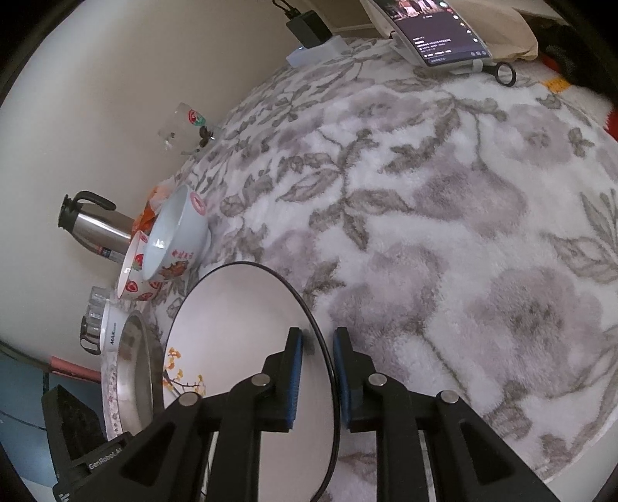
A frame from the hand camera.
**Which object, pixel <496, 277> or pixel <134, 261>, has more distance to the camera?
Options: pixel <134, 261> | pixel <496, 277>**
pixel <134, 261>

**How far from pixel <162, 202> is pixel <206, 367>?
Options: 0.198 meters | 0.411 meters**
0.411 meters

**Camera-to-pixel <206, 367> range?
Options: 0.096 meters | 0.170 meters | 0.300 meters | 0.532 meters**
0.170 meters

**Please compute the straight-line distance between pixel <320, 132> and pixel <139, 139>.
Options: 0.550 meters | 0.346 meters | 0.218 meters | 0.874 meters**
0.550 meters

